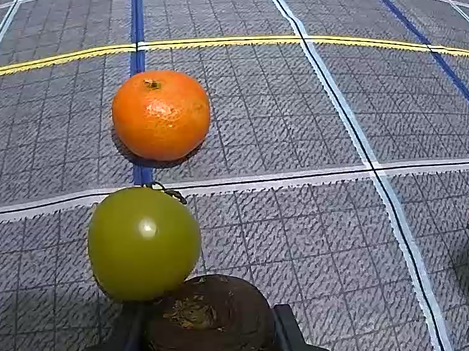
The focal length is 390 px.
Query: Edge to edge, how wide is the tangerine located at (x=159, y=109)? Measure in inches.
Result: 1.5 in
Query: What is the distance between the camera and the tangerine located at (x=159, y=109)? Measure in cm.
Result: 14.2 cm
